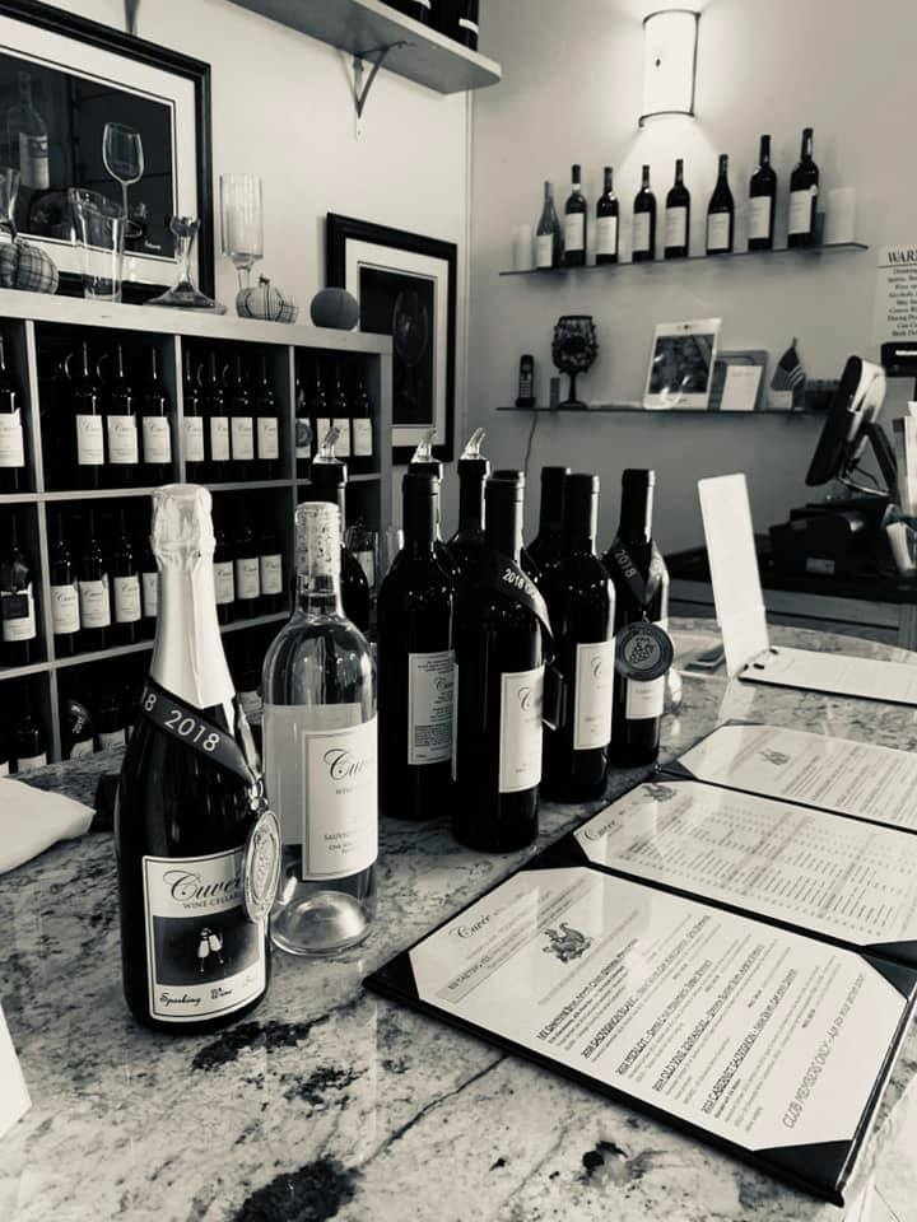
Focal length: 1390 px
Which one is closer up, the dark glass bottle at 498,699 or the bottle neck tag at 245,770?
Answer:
the bottle neck tag
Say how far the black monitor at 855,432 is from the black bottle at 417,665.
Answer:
168.8cm
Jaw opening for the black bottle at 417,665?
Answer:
6.3cm
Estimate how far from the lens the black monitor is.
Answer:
262.0cm
